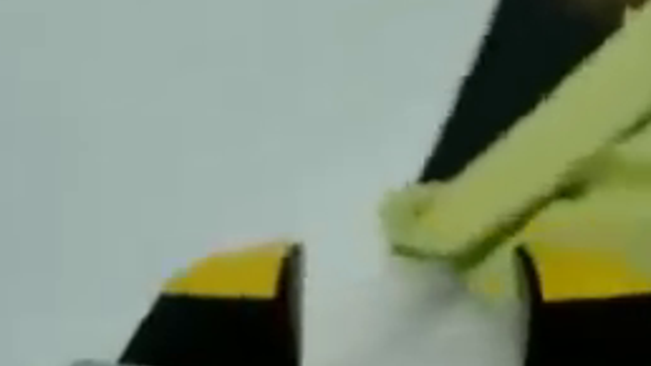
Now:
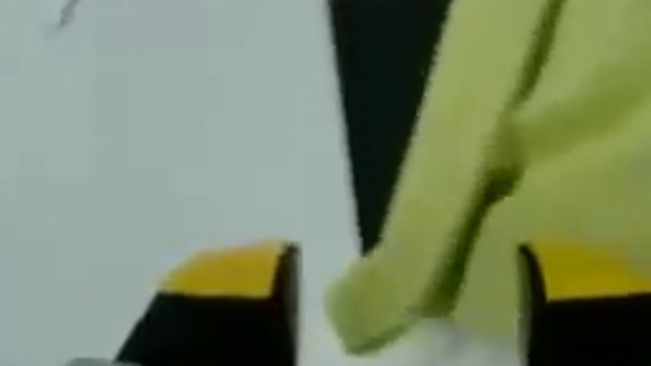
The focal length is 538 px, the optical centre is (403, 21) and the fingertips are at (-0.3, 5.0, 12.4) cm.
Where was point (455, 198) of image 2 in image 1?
[531, 183]
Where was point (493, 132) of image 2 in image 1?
[589, 151]
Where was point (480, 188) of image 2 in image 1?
[558, 186]
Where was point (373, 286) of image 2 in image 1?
[424, 213]
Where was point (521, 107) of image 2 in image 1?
[621, 143]
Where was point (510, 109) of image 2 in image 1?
[612, 141]
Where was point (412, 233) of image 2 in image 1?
[478, 191]
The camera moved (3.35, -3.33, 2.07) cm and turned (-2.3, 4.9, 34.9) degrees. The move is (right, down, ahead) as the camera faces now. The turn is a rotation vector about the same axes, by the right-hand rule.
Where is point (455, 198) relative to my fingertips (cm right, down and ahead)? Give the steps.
Match in image 1: (531, 183)
Lens distortion: small
With the camera's turn undone = (531, 183) rotated by (2.3, -4.9, -34.9) degrees = (546, 72)
Parallax in y = 72 − 198 = -126 px
Pixels from centre = 72 − 21 = 51 px
Depth = (focal length × move down − pixels from centre × move ahead) / parallax = (538 × (-3.33) − 51 × 2.07) / (-126) = (-1791.54 − 105.57) / (-126) = -1897.11 / (-126) = 15.1 cm
Right of the camera ≈ 1.5 cm
Down from the camera ≈ 5.2 cm
Offset = (right, down, depth) − fingertips = (1.5, 5.2, 15.1) − (-0.3, 5.0, 12.4) = (1.8, 0.2, 2.7) cm
Between the fingers? no
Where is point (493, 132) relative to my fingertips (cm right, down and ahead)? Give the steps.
Match in image 1: (589, 151)
Lens distortion: noticeable, but triangulation still works here
With the camera's turn undone = (589, 151) rotated by (2.3, -4.9, -34.9) degrees = (574, 15)
Parallax in y = 15 − 132 = -117 px
Pixels from centre = 15 − 21 = -6 px
Depth = (focal length × move down − pixels from centre × move ahead) / parallax = (538 × (-3.33) − (-6) × 2.07) / (-117) = (-1791.54 − (-12.42)) / (-117) = -1779.12 / (-117) = 15.2 cm
Right of the camera = (x − centre x) × depth / focal length = (493 − 403) × 15.2 / 538 = 2.5 cm
Down from the camera = (y − centre y) × depth / focal length = (132 − 21) × 15.2 / 538 = 3.1 cm
Offset = (right, down, depth) − fingertips = (2.5, 3.1, 15.2) − (-0.3, 5.0, 12.4) = (2.8, -1.9, 2.8) cm
Between the fingers? no
